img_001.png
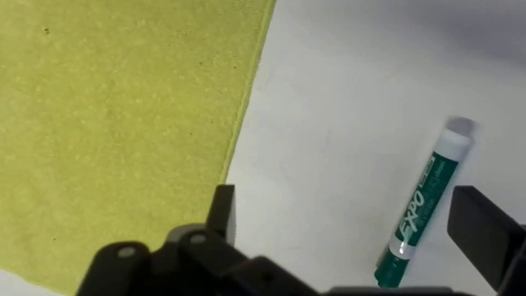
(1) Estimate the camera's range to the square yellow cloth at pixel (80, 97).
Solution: About 316 mm
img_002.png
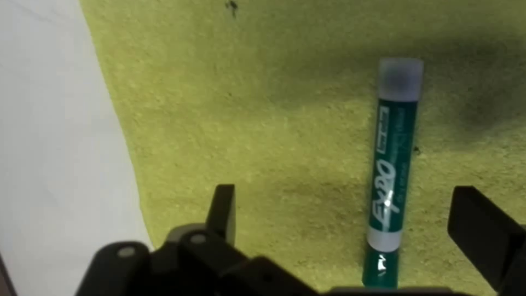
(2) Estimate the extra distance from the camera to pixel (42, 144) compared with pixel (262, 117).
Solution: About 33 mm
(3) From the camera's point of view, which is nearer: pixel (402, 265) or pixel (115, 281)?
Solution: Pixel (115, 281)
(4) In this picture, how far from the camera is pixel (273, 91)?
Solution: About 199 mm
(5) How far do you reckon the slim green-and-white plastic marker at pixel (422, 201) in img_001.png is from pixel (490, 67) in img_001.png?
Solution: About 97 mm
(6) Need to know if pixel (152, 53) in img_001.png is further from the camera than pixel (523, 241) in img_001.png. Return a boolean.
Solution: True
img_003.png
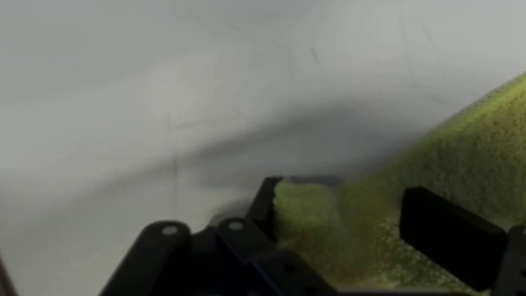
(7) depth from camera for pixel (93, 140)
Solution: About 175 mm
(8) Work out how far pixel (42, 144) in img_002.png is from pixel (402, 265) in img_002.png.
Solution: About 216 mm
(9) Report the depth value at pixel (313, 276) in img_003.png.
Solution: About 92 mm
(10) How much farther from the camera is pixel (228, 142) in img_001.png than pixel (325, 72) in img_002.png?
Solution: 106 mm
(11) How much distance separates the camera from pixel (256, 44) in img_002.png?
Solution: About 194 mm
